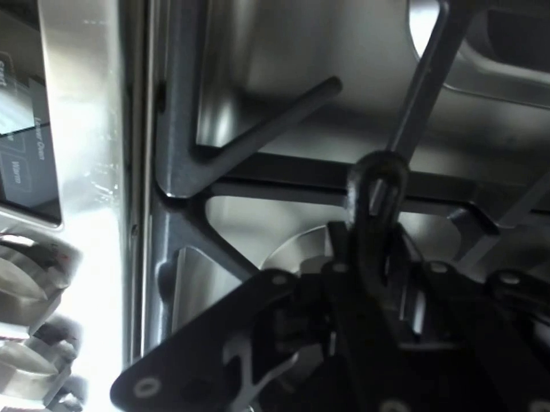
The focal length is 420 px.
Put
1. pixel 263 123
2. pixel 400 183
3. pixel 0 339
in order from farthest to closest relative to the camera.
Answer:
1. pixel 0 339
2. pixel 263 123
3. pixel 400 183

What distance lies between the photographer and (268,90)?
0.264 meters

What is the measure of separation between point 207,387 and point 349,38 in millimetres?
212

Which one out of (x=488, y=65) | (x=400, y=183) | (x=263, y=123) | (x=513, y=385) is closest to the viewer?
(x=513, y=385)

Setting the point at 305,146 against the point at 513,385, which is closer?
the point at 513,385

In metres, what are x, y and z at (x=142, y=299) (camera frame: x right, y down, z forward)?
(-0.080, 0.056, 0.255)

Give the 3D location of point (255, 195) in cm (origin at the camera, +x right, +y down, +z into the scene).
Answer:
(-1.0, -0.5, 22.4)

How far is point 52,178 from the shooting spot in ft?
0.672

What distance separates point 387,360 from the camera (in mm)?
81

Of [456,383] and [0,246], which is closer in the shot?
[456,383]

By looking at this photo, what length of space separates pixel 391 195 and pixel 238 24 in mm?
139

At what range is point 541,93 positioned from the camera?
0.260 m

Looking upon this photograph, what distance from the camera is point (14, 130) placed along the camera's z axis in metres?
0.195

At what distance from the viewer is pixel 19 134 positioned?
0.640 feet

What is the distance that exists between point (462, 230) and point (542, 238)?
0.171 metres

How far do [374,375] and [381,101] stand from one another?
0.226m

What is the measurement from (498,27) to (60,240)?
0.249 metres

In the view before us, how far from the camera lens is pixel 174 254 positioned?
209mm

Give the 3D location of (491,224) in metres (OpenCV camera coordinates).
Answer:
(0.122, 0.011, 0.234)

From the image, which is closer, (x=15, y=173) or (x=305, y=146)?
(x=15, y=173)

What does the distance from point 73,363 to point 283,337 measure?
23.1 centimetres

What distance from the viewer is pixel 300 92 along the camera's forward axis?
0.874ft

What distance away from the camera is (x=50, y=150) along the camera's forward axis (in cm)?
19.6
